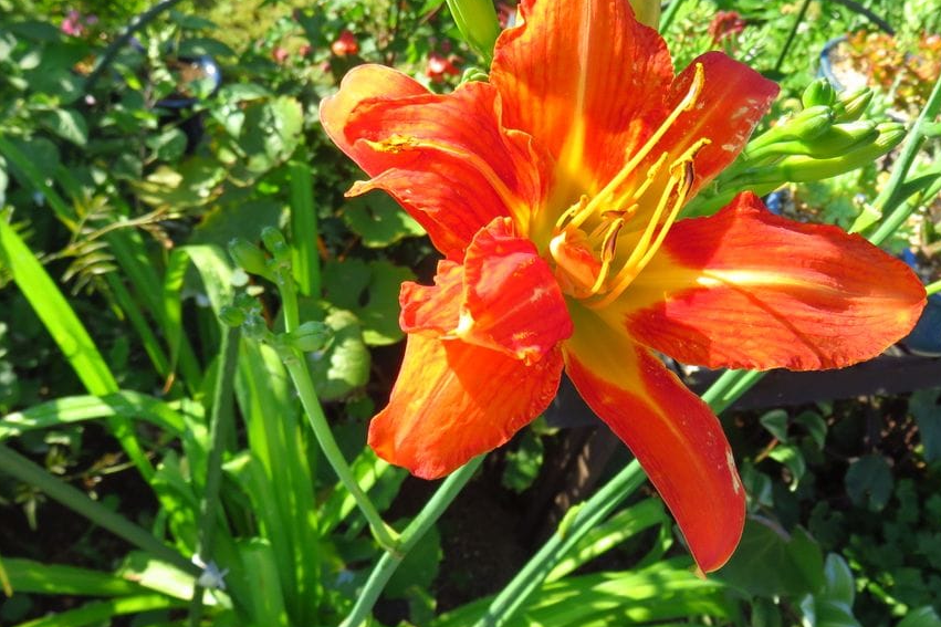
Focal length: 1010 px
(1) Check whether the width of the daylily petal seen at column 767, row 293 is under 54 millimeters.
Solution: yep
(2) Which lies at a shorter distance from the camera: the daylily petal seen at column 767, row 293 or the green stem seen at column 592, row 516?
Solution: the daylily petal
